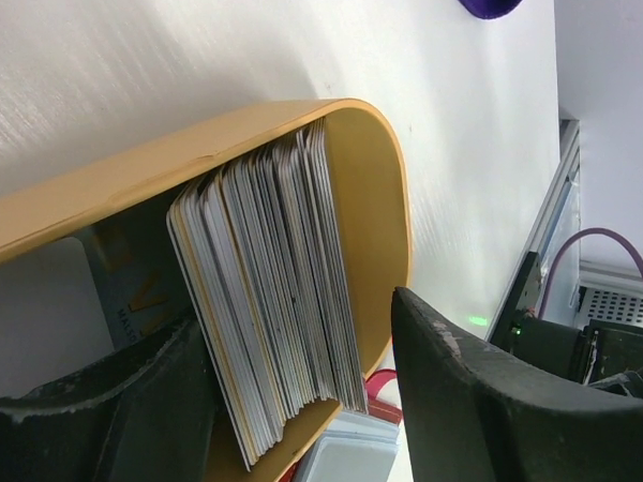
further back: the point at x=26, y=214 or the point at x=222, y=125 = The point at x=222, y=125.
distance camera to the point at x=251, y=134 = 116 millimetres.
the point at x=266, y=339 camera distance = 133 millimetres.
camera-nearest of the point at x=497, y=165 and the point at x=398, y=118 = The point at x=398, y=118.
